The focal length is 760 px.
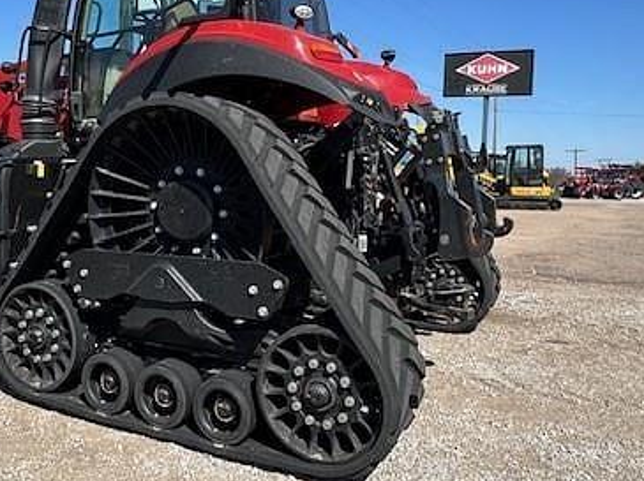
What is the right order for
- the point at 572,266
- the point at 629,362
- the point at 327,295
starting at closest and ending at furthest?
the point at 327,295 < the point at 629,362 < the point at 572,266

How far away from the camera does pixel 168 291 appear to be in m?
3.88

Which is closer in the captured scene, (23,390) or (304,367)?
(304,367)

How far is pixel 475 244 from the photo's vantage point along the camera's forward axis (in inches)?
186

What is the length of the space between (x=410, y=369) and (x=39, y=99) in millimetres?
3180

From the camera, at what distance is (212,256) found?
155 inches

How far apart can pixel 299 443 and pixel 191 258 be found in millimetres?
1043

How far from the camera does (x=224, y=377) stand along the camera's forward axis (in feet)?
12.3

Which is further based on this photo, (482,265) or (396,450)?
(482,265)

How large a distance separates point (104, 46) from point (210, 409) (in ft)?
8.10

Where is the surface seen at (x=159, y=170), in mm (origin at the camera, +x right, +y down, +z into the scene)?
(-882, -383, 4024)

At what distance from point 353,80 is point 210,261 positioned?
122 centimetres

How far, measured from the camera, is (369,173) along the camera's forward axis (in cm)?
431

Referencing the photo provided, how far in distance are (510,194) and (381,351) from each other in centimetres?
3223

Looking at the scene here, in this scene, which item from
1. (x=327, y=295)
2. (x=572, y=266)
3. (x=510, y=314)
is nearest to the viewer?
(x=327, y=295)

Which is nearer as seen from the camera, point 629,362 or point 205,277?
point 205,277

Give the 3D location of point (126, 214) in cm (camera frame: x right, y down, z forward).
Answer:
(-109, -14, 411)

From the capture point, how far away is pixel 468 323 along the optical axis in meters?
6.80

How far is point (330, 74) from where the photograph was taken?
376 cm

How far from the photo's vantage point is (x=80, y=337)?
4.16 m

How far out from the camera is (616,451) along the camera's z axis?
4260 millimetres

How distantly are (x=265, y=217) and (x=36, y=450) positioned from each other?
1.61 meters

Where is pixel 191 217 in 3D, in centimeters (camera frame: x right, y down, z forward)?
(-69, -12, 394)
